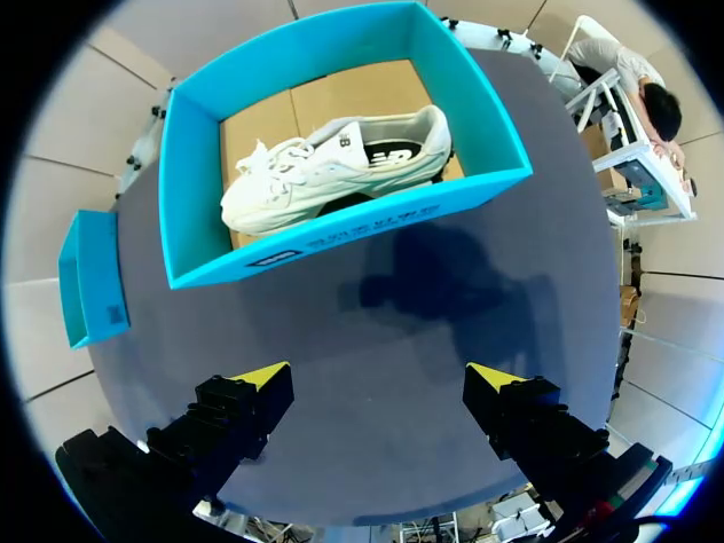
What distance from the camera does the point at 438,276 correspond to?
309 millimetres

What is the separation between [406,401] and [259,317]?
25.2 cm

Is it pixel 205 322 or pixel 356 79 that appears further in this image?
pixel 205 322

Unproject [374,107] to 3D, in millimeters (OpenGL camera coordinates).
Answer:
(14, 251, -305)

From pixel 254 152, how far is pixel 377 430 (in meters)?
0.425

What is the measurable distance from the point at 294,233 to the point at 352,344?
0.195 metres

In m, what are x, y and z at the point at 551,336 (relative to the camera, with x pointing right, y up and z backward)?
(0.309, -0.105, -0.295)

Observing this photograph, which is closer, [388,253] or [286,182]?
[286,182]

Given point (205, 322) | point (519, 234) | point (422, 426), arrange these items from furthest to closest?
point (205, 322) → point (422, 426) → point (519, 234)

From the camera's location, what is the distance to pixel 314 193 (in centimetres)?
23.2

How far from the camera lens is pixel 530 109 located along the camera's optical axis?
0.929ft

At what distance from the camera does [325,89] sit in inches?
12.20

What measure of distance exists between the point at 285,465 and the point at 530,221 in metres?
0.619

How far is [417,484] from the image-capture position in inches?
12.74

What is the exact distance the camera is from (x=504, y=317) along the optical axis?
30.2 cm

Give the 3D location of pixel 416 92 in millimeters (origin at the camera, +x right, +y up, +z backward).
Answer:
(80, 286, -298)

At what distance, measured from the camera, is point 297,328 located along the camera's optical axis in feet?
1.078

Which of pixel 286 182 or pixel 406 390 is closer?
pixel 286 182

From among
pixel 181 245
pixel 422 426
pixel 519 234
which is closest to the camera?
pixel 181 245

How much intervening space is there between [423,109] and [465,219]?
165 mm

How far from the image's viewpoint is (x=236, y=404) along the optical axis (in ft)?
0.198

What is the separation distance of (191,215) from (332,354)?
0.886 feet

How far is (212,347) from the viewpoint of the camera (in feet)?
1.131
